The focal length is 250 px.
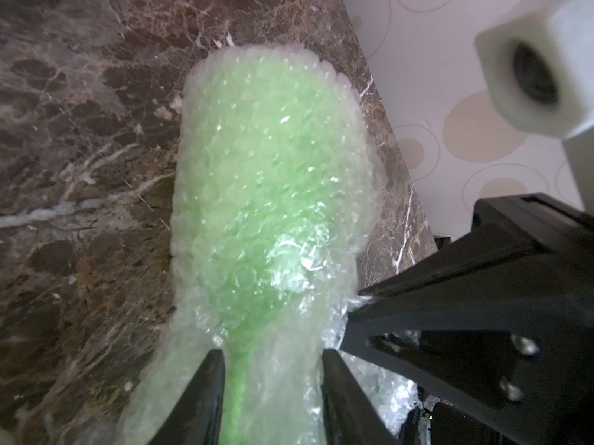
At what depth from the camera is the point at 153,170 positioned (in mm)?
140

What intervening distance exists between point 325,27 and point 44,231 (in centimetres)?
33.2

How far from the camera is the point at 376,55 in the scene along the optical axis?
0.42 metres

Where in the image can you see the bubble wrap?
(338, 247)

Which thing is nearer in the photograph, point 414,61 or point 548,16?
point 548,16

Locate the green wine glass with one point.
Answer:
[273, 173]

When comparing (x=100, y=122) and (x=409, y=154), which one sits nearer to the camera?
(x=100, y=122)

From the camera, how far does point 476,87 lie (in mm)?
388

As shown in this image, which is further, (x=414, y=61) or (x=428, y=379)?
(x=414, y=61)

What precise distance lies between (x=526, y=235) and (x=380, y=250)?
0.22m

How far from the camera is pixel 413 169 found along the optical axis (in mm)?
495

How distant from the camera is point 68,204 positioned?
11.0 centimetres

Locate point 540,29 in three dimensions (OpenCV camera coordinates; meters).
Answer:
(0.061, -0.046, 0.071)

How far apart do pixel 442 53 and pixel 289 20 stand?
254 millimetres

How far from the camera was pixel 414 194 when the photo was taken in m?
0.43

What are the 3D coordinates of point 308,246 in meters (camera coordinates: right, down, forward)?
(0.004, 0.010, 0.108)

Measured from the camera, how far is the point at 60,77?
11.4 cm

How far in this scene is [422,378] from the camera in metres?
0.11

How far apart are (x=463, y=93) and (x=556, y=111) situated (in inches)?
15.36
